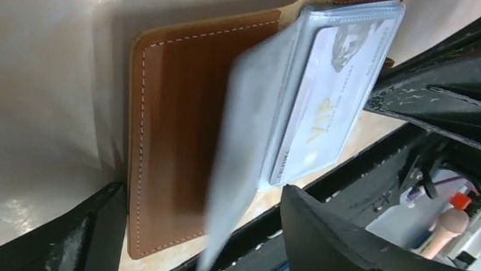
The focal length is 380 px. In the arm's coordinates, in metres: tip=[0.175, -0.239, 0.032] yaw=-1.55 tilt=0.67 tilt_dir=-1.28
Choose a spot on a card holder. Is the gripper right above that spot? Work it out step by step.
Card holder: at (183, 55)
Where the gripper would land: (179, 173)
Offset right in the image ≈ 0.003 m
Offset up in the image ≈ 0.053 m
Image right, in the arm's axes = (cos(yaw), sin(yaw)) = (cos(-1.55), sin(-1.55)) = (0.021, -1.000)
Image up, in the arm's axes = (-sin(yaw), cos(yaw)) = (1.000, 0.021)
Move = offset right · image right + offset up · image up = 0.003 · (0.021, -1.000) + 0.053 · (1.000, 0.021) = (0.053, -0.002) m
New position = tip + move = (0.175, -0.239) + (0.053, -0.002) = (0.228, -0.241) m
Length of the move = √(0.053² + (-0.002)²) = 0.053 m
Lined up (within 0.02 m)? 0.053 ≥ 0.02, so no
